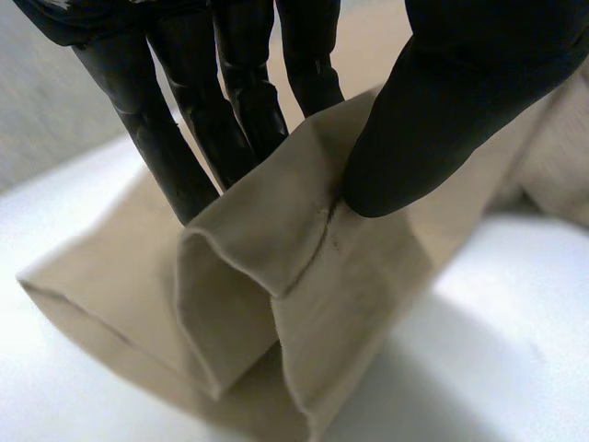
Q: farther from camera: the surface at [443, 358] or the surface at [64, 94]? Tell me briefly.
A: That's the surface at [64, 94].
Q: What is the distance between the camera and the surface at [548, 281]? [meters] Tell me briefly.
A: Close to 0.284 meters.
Q: How distant is the surface at [32, 163] from the surface at [443, 358]? [meters] Tell me briefly.
A: That's roughly 0.587 meters.
Q: What distance separates the surface at [61, 181] from the camera? [meters] Tell me briefly.
A: Depth: 0.507 meters.
Q: If I'm looking through this camera, how far away is the surface at [116, 175]? [meters] Tell me briefly.
A: Looks like 0.487 meters.
Q: Estimate, in the real 3D scene, the distance from the surface at [116, 175] to the surface at [530, 266]. [meters] Tell me briefly.
A: Somewhere around 0.487 meters.
Q: Need depth of the surface at [32, 163] from the camera. [meters] Tell me briefly.
A: Maybe 0.523 meters.
